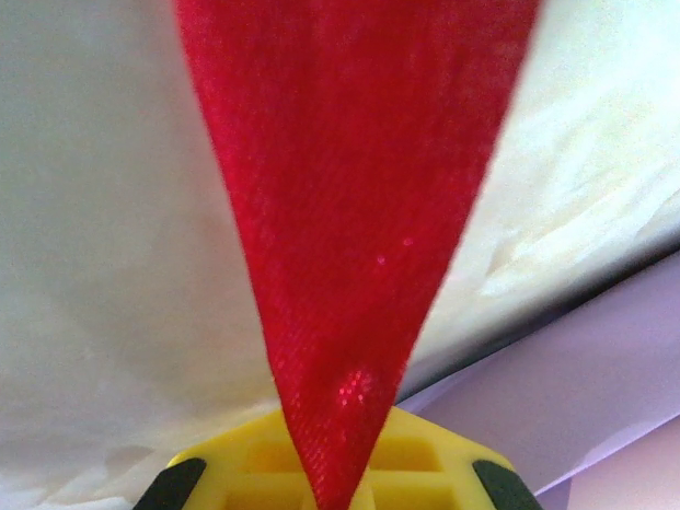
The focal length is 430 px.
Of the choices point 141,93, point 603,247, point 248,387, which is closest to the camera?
point 141,93

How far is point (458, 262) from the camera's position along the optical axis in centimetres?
6.4

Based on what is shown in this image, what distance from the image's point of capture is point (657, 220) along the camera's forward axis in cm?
9.4

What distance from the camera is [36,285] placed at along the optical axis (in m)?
0.032

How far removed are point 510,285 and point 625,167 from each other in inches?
1.17

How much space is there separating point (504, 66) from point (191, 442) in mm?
76

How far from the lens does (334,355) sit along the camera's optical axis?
0.169 feet

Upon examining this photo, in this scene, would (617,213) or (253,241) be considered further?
(617,213)

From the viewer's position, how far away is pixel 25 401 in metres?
0.043

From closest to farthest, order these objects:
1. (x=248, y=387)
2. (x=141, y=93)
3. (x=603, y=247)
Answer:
1. (x=141, y=93)
2. (x=248, y=387)
3. (x=603, y=247)

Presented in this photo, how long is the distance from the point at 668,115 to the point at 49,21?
67 mm

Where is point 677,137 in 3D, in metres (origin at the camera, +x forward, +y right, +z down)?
(0.062, 0.049, -0.017)

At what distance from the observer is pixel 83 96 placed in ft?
0.075

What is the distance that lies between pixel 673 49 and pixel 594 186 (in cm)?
2.3

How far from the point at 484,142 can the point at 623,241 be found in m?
0.072

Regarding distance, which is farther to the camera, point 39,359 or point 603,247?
point 603,247

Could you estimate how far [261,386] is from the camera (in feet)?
0.228

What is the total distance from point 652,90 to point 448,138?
1.04 inches

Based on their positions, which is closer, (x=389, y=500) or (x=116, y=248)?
(x=116, y=248)

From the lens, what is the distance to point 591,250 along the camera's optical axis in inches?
3.54

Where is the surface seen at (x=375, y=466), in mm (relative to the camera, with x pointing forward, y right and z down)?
(72, 6, 36)

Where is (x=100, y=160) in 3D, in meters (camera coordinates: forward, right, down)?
(0.026, -0.015, -0.006)

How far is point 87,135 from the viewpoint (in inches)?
0.97
